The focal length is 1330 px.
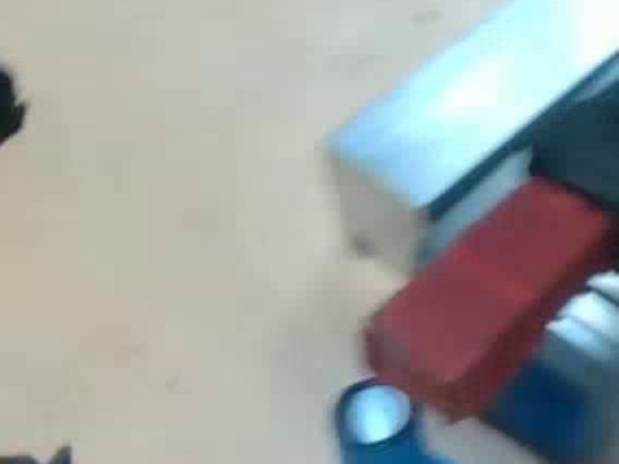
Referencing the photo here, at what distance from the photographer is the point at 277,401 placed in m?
0.460

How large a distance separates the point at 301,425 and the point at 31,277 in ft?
0.424

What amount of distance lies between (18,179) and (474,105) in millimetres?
196

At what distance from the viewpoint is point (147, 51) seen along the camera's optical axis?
0.596 meters

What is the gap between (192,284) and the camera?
0.501 meters

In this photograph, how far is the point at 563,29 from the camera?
48.9cm

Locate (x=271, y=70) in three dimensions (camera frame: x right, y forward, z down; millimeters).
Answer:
(-16, 575, -69)

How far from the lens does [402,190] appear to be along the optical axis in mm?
447

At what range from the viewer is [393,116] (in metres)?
0.471

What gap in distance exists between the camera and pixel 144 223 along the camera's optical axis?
527 millimetres

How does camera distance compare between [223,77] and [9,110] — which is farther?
[223,77]

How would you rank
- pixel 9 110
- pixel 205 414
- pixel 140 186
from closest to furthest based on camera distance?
pixel 9 110 → pixel 205 414 → pixel 140 186

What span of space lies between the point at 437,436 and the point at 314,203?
11.8 centimetres

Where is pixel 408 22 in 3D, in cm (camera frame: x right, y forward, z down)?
(4.3, 58.2, -9.2)

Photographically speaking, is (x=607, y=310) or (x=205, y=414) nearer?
(x=607, y=310)

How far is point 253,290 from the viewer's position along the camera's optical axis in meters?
0.495

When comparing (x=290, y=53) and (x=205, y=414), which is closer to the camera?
(x=205, y=414)

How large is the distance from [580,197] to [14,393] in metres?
0.289

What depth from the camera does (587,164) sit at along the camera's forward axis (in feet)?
0.799

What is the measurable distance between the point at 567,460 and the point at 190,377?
13.9 cm

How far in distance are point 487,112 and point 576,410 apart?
0.405ft

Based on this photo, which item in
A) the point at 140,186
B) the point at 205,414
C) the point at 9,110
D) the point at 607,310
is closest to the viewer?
the point at 9,110

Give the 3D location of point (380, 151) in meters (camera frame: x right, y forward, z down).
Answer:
(0.024, 0.460, -0.028)
